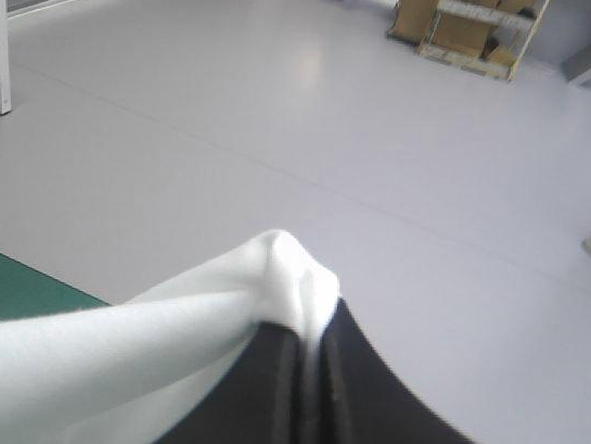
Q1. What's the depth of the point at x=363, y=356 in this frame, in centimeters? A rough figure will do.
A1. 9

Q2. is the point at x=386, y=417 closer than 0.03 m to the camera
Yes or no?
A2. No.

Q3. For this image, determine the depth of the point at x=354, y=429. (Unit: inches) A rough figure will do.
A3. 3

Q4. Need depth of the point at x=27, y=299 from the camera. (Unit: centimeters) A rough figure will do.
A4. 66

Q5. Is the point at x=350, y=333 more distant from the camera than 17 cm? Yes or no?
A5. No.

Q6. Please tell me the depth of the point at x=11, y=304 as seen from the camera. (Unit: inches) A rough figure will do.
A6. 26

